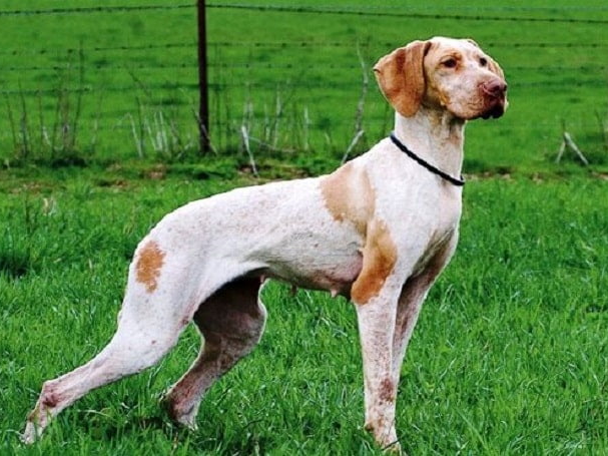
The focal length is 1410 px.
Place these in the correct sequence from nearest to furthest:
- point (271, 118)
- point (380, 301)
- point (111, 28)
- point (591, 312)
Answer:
point (380, 301), point (591, 312), point (271, 118), point (111, 28)

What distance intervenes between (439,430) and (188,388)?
3.24ft

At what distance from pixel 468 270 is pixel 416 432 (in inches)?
107

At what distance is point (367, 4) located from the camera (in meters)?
26.4

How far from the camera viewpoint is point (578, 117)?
1855cm

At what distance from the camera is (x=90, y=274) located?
8002 mm

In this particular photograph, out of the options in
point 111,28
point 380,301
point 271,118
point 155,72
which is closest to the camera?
point 380,301

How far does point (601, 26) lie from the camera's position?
2764cm

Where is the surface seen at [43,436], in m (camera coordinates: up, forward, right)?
(-0.74, 5.00, -0.92)

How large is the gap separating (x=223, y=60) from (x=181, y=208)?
17772 millimetres

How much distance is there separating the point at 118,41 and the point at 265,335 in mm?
18499

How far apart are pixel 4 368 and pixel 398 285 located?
205 centimetres

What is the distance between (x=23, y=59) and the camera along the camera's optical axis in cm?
2279

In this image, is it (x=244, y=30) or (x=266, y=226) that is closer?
(x=266, y=226)

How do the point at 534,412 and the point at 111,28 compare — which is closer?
the point at 534,412

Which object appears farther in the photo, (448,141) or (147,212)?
(147,212)

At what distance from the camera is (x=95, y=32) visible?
25.9 m

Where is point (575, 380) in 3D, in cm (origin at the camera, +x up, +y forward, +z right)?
(-66, 608, 117)

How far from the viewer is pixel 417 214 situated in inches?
191

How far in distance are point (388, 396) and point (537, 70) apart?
18.8 meters

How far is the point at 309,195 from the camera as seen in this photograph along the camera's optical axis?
508 centimetres

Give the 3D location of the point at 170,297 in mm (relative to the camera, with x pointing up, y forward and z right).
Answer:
(-246, 5021, -474)

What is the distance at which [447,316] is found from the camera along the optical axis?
7.32 m
